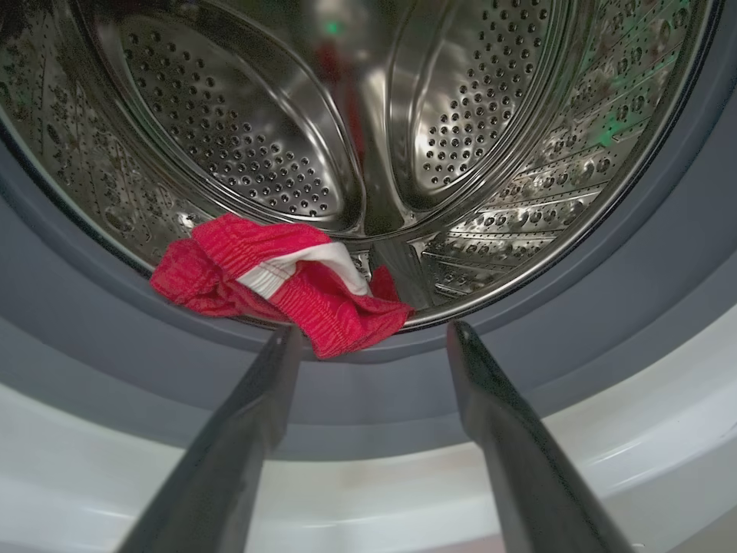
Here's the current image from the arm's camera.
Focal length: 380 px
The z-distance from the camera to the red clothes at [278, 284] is 0.195 meters.
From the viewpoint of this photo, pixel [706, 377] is 0.165 meters away.
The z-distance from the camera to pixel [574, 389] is 0.161 meters.
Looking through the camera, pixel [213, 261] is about 0.192 meters away.
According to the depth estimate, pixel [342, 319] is 0.201 meters from the camera.
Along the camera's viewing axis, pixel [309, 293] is 0.198 meters out.
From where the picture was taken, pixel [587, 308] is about 0.176 meters away.
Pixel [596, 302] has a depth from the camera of 0.174 meters.
